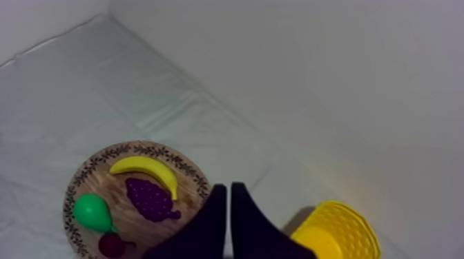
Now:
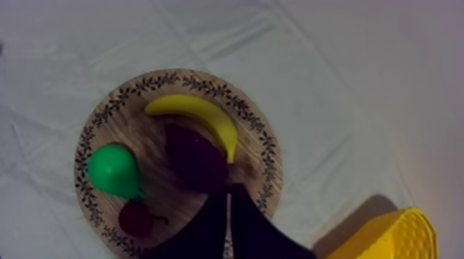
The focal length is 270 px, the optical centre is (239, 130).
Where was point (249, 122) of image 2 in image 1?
[184, 170]
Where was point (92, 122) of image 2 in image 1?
[74, 183]
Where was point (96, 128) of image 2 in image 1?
[77, 187]
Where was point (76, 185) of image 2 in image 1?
[66, 228]
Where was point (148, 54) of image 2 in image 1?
[107, 133]
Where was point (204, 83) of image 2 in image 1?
[148, 148]
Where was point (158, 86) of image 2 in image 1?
[117, 154]
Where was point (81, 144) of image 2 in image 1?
[67, 198]
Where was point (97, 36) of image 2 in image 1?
[69, 124]
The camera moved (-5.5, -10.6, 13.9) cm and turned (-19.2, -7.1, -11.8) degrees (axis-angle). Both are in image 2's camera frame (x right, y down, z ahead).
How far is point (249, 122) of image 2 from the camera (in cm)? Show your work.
Match in image 1: (184, 170)
Lens distortion: small
Corrected for the turn = (184, 170) rotated by (19.2, 7.1, 11.8) degrees = (220, 71)
Parallax in y = 71 − 122 = -51 px
Pixels from centre = 71 − 130 = -59 px
Depth = (focal length × move down − pixels from centre × move ahead) ÷ parallax = (270 × (-10.6) − (-59) × 13.9) ÷ (-51) = (-2862 − (-820.1)) ÷ (-51) = -2041.9 ÷ (-51) = 40.0 cm
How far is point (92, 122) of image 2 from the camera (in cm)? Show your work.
Match in image 1: (74, 183)
Lens distortion: too large to triangulate
Depth by eye ≈ 35.4 cm
